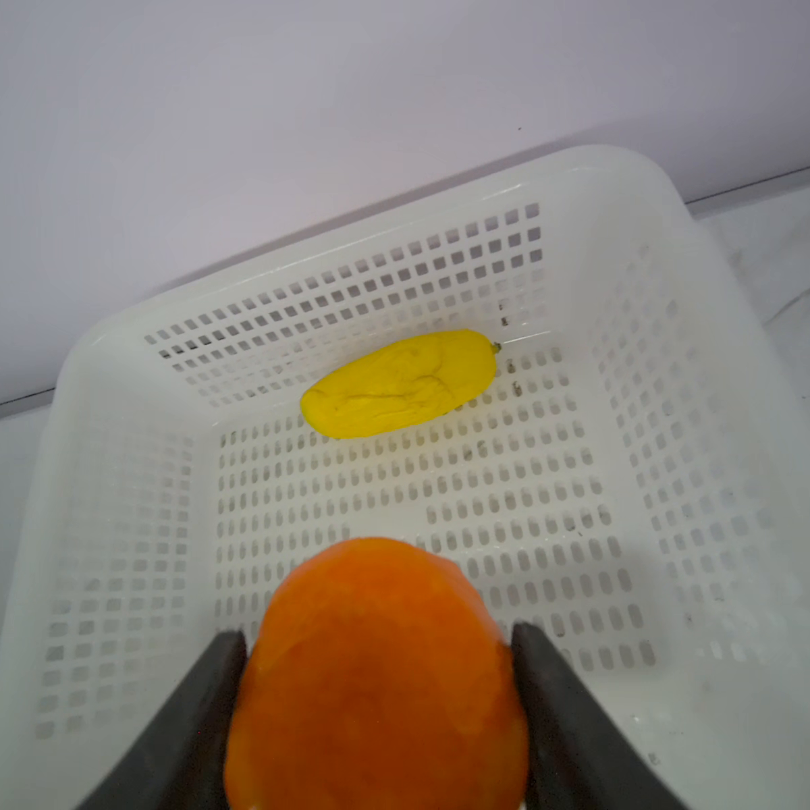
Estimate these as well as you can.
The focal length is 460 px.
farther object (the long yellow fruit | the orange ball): long yellow fruit
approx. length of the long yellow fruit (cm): 12.2
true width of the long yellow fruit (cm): 4.7
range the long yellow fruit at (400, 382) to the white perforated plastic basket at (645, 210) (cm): 14.2
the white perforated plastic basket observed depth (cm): 20.1
